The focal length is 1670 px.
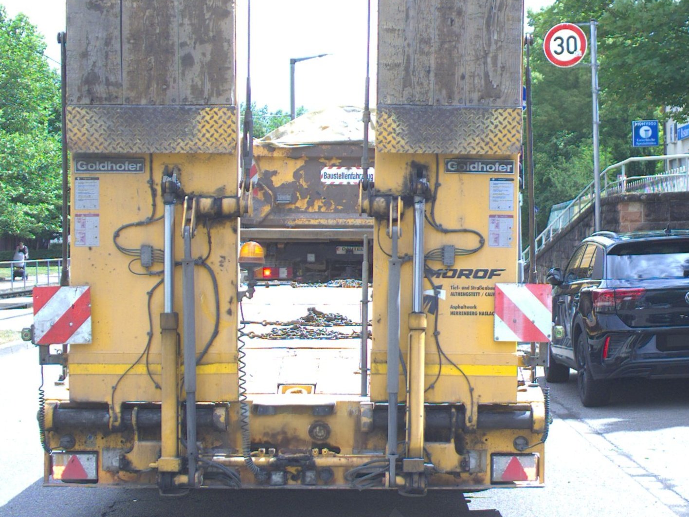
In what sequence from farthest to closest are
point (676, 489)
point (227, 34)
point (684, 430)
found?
1. point (684, 430)
2. point (676, 489)
3. point (227, 34)

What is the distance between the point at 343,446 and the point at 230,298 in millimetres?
953

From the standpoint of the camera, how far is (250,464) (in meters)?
8.38

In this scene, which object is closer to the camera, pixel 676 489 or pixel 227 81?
pixel 227 81

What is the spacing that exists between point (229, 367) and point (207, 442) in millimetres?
384

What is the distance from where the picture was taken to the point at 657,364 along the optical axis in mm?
14359

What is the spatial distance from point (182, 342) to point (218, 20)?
157 cm

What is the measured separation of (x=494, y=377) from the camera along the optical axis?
26.9 ft

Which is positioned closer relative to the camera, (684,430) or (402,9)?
(402,9)

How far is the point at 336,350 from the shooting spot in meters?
10.00

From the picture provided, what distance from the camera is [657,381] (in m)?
14.7

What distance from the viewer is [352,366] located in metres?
9.11

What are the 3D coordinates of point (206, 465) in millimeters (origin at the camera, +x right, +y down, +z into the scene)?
(-680, 1011, 8200)

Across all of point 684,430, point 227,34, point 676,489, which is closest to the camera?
point 227,34

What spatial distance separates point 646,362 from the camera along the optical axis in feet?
46.8

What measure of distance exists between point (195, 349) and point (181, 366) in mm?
136

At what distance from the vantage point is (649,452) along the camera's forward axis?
11896 millimetres

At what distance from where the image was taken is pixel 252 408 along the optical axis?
8334 millimetres

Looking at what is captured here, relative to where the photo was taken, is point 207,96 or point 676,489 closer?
point 207,96

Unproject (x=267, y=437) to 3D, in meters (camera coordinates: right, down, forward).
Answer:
(-0.39, 0.91, 8.51)

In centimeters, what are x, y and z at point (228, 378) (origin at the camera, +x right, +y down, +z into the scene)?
(-57, 59, 829)

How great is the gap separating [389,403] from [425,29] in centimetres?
183

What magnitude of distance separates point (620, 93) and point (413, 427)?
18589mm
